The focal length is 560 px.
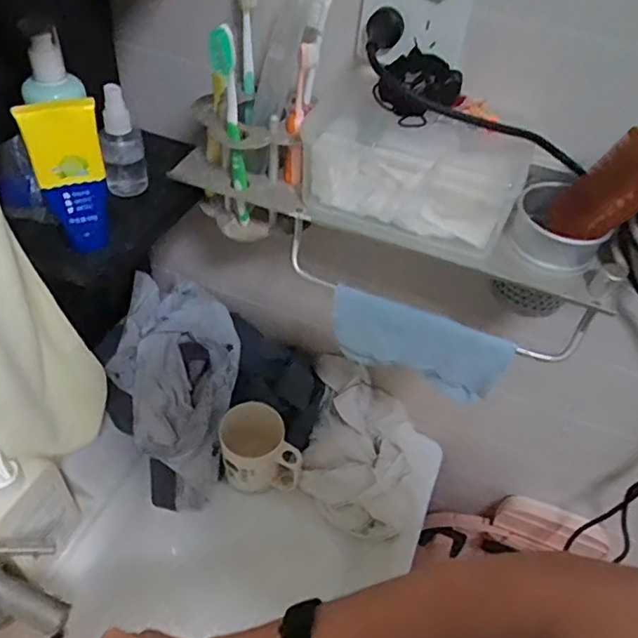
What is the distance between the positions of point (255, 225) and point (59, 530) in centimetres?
43.1

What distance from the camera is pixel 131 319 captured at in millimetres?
723

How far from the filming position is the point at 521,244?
0.464m

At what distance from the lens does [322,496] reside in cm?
71.7

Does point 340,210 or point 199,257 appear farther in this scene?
point 199,257

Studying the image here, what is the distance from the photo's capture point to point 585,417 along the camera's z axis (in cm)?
66.5

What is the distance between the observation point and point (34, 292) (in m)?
0.498

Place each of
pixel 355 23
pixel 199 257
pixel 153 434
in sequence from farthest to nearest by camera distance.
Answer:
pixel 199 257, pixel 153 434, pixel 355 23

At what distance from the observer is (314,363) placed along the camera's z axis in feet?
2.512

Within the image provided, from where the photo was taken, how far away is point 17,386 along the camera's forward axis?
0.500m

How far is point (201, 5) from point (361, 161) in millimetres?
200

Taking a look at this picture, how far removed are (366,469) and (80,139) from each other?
1.595 feet

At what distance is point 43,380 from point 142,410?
14.3 centimetres

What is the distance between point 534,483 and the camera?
2.516 ft

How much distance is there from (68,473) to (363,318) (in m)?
0.441

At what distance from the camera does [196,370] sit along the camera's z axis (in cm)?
70.9

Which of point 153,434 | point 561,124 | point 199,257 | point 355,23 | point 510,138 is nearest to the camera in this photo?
point 510,138

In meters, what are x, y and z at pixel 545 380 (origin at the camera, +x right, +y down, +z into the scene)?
(0.264, 0.072, 0.654)

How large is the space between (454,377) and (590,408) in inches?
9.41

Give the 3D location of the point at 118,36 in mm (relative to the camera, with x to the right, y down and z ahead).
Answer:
(-201, -282, 563)

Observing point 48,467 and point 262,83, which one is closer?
point 262,83

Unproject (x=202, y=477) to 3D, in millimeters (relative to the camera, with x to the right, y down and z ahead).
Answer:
(-151, 205, 725)
